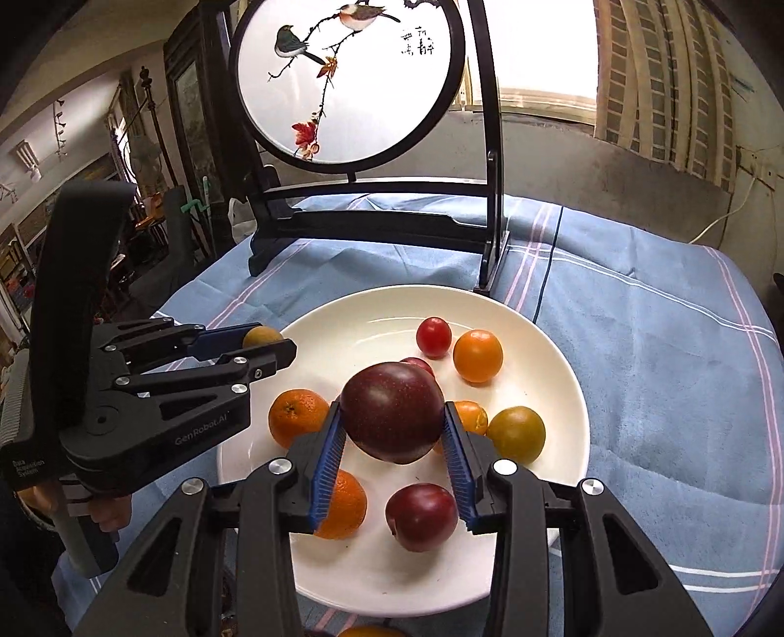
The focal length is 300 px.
(1) I'd like the distance from the camera to the large dark red plum. I need it in inches. A rough figure will do. Digits only.
Solution: 4
(2) Can the hand, opened 0.81 in, get around the large dark red plum? Return a boolean.
Solution: False
